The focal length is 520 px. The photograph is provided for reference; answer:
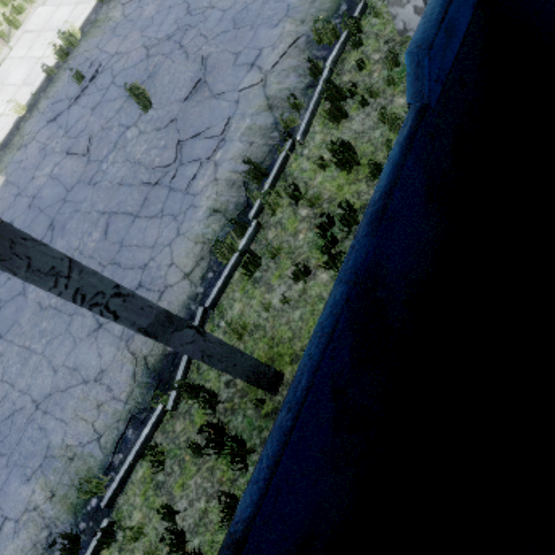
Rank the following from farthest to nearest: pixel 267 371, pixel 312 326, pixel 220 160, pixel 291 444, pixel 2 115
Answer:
pixel 2 115
pixel 220 160
pixel 312 326
pixel 267 371
pixel 291 444

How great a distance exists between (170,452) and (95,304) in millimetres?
3544

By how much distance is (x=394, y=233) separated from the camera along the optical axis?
358 centimetres

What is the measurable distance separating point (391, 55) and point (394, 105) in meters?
0.88

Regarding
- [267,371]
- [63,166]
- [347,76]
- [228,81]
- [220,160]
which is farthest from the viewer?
[63,166]

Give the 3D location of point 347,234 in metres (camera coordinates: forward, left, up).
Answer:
(7.06, -0.99, 0.61)

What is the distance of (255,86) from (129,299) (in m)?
6.28

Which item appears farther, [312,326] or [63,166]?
[63,166]

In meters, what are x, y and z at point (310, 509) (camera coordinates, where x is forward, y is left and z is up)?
(3.38, -0.22, -1.47)

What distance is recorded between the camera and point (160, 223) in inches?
360

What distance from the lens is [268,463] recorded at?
3099mm

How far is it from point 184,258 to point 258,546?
5.87 m

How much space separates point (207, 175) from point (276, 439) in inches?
262

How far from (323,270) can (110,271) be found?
4.17 meters

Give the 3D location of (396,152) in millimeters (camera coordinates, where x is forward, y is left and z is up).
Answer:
(3562, -844, 889)

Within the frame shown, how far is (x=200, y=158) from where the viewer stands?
366 inches

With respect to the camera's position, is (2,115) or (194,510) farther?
(2,115)

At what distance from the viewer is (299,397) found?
10.4ft

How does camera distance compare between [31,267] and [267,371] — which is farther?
[267,371]

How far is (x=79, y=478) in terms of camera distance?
7.22 m

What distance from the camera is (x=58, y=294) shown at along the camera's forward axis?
3978 mm

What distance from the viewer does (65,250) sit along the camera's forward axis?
1016cm

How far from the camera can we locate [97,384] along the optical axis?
8173 mm
